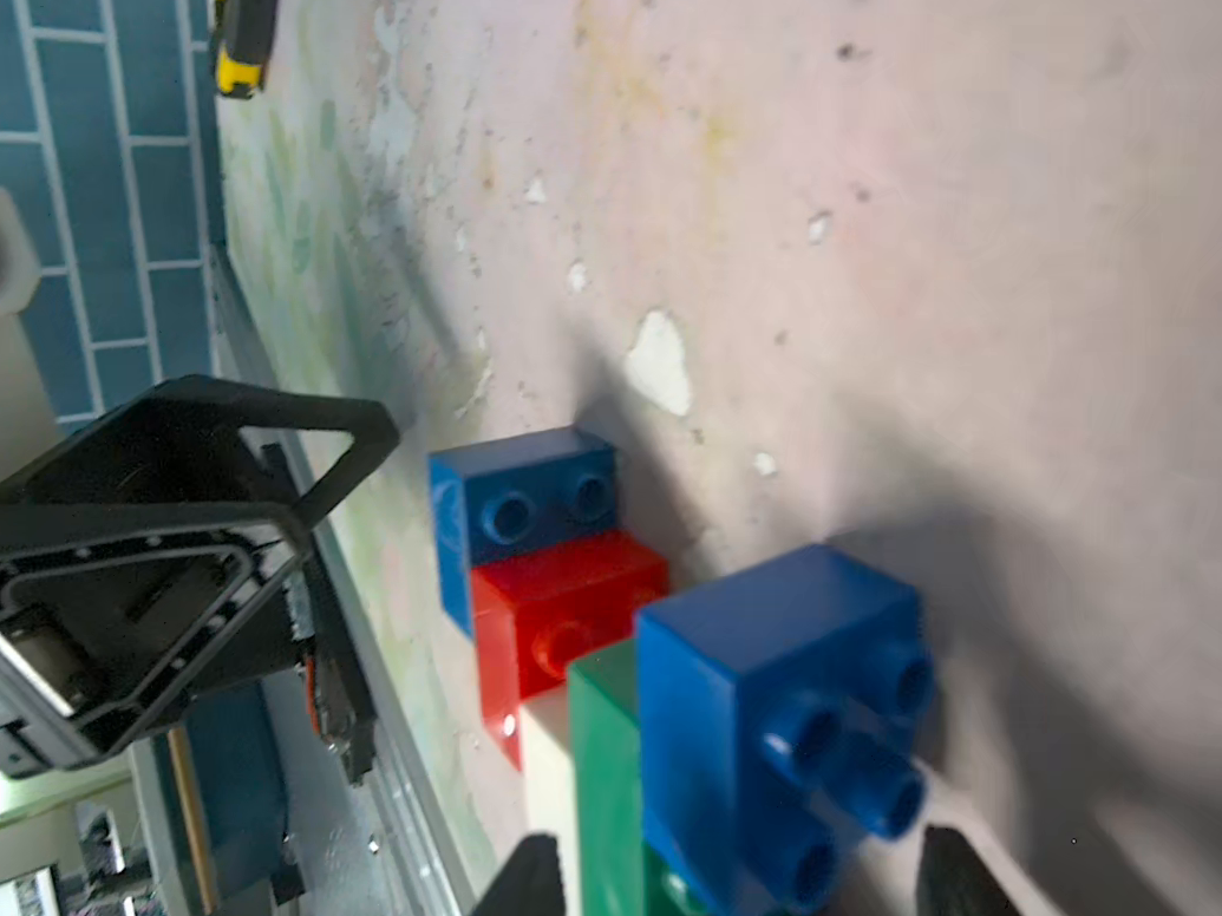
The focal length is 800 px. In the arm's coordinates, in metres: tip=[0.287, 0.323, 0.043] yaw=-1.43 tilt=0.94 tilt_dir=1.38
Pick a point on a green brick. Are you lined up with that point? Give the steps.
Green brick: at (606, 839)
Spot straight below the gripper: (719, 860)
Gap right in the picture: about -0.024 m
Gap up in the picture: about -0.012 m (measured parallel to the ground, though from here the point appears above the landing spot)
Picture right, in the arm's axes = (cos(yaw), sin(yaw)) = (cos(-1.43), sin(-1.43)) = (0.140, -0.990)
Picture up, in the arm's axes = (-sin(yaw), cos(yaw)) = (0.990, 0.140)
Move = gap right * picture right + gap up * picture up = -0.024 * (0.140, -0.990) + (-0.012) * (0.990, 0.140) = (-0.015, 0.022) m
New position = tip + move = (0.287, 0.323) + (-0.015, 0.022) = (0.272, 0.345) m
Length of the move = sqrt((-0.015)^2 + 0.022^2) = 0.027 m
Lined up (within 0.02 m)? 0.027 >= 0.02, so no
